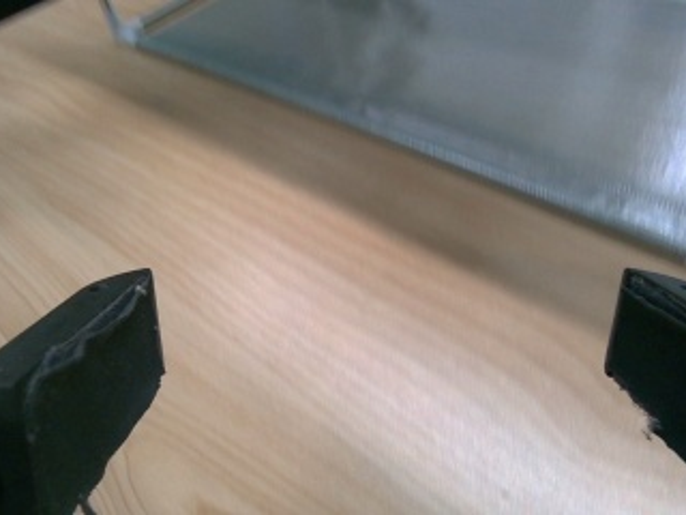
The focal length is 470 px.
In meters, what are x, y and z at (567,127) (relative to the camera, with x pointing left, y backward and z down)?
(-0.129, -0.268, -0.075)

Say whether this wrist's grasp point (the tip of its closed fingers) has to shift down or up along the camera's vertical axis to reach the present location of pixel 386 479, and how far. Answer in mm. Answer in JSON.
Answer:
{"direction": "down", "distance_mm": 73}

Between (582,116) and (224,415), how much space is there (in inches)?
9.95

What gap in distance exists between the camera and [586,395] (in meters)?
0.175

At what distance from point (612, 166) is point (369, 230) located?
0.436 ft

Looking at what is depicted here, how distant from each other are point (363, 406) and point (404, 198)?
0.377 ft

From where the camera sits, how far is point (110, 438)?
0.070 m

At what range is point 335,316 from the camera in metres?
0.211

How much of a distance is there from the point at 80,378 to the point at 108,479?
0.474 ft

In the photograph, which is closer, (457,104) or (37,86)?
(457,104)

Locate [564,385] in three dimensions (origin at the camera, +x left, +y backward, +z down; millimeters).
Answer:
(-85, -178, 49)

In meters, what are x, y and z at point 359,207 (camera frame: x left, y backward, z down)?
(-0.009, -0.251, -0.027)

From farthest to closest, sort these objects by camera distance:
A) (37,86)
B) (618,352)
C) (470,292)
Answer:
(37,86) > (470,292) > (618,352)

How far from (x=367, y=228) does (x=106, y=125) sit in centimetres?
21.4

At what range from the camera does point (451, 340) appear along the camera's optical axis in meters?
0.197

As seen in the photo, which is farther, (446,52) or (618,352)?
(446,52)

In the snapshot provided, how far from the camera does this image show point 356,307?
0.212m

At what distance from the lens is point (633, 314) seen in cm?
8.2

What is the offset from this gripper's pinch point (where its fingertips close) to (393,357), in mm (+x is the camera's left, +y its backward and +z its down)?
(-12, -83, 35)

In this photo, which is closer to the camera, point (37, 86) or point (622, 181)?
point (622, 181)

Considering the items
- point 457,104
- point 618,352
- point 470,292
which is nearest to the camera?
point 618,352

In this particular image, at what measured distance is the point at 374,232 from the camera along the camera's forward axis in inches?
9.38

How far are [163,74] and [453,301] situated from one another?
293 millimetres

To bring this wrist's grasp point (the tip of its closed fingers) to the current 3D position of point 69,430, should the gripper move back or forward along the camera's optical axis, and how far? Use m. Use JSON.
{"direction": "back", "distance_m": 0.052}

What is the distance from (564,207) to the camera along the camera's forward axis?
0.233 meters

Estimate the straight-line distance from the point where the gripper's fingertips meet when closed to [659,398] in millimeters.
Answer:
59

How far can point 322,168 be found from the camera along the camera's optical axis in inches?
10.76
